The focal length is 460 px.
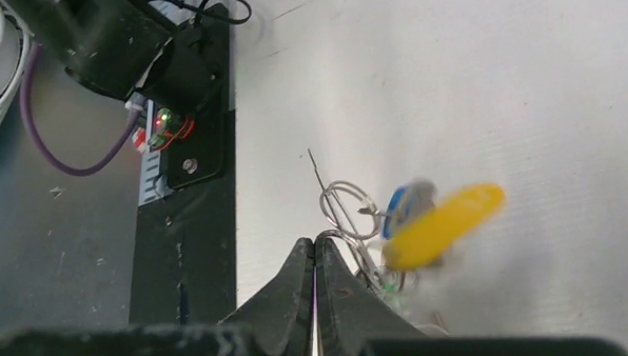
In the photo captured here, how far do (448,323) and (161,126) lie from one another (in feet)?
1.14

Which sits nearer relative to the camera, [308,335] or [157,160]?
[308,335]

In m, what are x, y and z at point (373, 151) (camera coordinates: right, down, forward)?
(0.044, -0.020, 0.339)

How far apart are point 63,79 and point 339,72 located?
0.44 metres

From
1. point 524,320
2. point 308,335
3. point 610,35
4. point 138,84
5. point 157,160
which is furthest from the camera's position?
point 157,160

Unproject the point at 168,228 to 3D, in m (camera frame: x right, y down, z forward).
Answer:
(-0.137, 0.047, 0.427)

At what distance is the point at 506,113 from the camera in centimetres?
29.7

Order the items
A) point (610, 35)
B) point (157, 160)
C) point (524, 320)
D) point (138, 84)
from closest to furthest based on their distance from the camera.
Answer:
point (524, 320), point (610, 35), point (138, 84), point (157, 160)

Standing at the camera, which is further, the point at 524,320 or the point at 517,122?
the point at 517,122

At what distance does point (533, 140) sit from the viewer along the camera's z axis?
0.927 feet

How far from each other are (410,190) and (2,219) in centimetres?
55.9

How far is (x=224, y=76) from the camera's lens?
45.1cm

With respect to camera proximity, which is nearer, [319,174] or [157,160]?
[319,174]

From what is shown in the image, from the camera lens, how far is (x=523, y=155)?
283 millimetres

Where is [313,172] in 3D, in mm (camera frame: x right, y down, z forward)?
(0, -4, 362)

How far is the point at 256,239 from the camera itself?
370 millimetres

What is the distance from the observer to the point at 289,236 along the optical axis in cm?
35.4

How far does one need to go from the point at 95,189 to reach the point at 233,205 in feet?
0.69

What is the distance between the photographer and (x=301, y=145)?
0.38 metres

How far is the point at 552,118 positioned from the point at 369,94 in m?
0.13

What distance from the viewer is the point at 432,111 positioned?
1.067ft

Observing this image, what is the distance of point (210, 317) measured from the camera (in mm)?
370

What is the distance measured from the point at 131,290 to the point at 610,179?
0.40 metres
